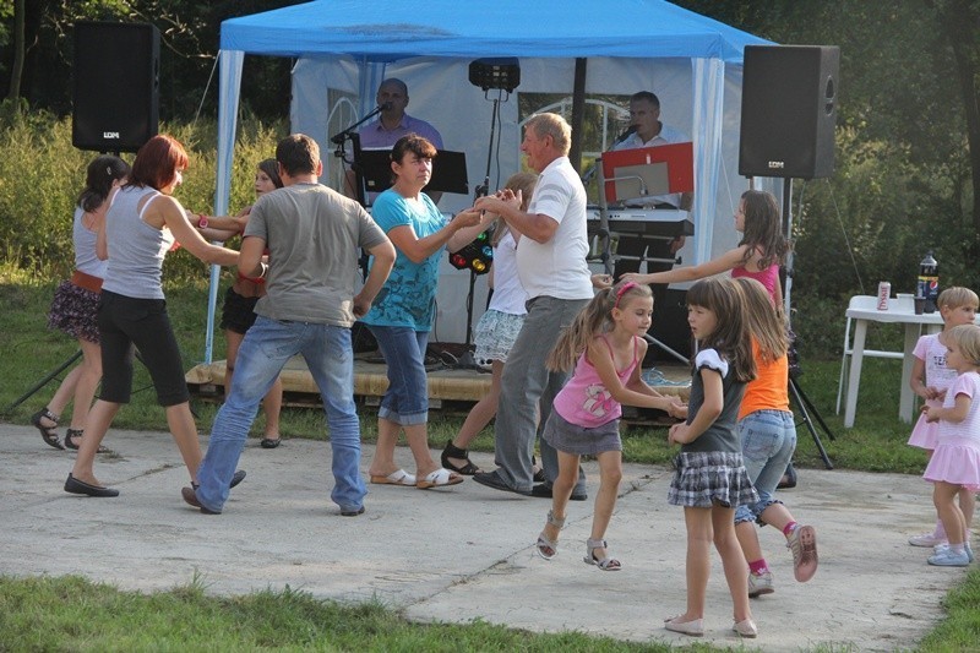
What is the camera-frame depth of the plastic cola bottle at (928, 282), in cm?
1579.8
